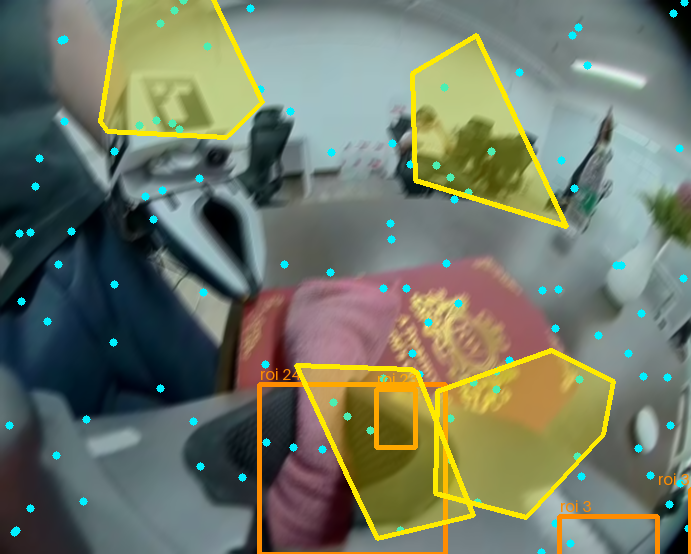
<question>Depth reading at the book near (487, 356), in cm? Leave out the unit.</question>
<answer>12.1</answer>
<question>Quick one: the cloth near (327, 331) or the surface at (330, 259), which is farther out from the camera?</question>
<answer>surface at (330, 259)</answer>
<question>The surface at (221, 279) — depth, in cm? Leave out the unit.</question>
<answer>11.9</answer>
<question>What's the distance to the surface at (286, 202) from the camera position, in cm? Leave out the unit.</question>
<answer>219.3</answer>
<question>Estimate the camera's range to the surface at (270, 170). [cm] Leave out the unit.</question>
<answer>154.7</answer>
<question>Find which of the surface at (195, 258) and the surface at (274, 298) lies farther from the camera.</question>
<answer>surface at (274, 298)</answer>
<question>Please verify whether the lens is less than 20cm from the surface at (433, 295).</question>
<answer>Yes.</answer>
